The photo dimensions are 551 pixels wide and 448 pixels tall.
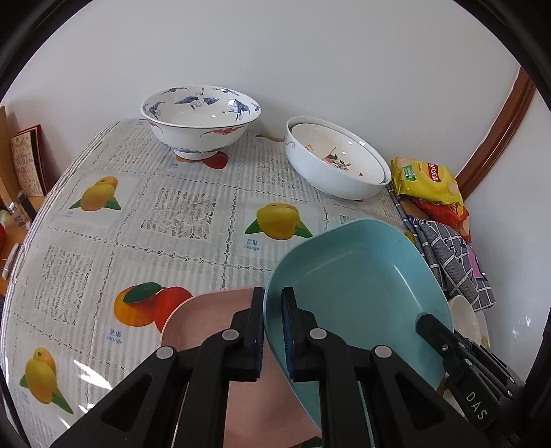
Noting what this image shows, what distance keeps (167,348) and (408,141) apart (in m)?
0.595

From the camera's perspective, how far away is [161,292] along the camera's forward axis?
0.176 m

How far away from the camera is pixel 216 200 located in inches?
10.08

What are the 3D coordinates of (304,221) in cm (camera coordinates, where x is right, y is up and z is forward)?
(4.1, 2.3, 27.0)

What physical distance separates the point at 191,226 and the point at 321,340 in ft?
0.632

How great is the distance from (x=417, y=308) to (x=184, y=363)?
0.579ft

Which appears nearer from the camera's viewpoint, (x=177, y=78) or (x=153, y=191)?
(x=153, y=191)

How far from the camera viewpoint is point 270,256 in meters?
0.233

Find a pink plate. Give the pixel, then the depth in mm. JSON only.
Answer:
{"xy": [206, 317], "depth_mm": 164}

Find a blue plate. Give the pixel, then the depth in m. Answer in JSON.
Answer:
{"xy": [358, 286], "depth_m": 0.152}

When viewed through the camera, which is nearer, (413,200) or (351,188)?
(351,188)

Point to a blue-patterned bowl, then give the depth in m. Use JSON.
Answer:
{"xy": [201, 120], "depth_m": 0.320}

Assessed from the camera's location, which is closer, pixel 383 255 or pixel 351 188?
pixel 383 255

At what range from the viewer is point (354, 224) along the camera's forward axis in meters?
0.157

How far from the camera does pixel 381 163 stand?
34.0 centimetres

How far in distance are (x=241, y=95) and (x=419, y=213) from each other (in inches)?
17.39

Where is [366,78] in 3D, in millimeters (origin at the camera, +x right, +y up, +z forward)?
(189, 322, 300)

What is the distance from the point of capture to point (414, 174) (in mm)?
363

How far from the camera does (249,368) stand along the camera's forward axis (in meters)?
0.066

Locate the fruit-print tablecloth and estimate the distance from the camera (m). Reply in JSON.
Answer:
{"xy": [144, 213], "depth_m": 0.214}

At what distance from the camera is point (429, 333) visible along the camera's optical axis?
121mm
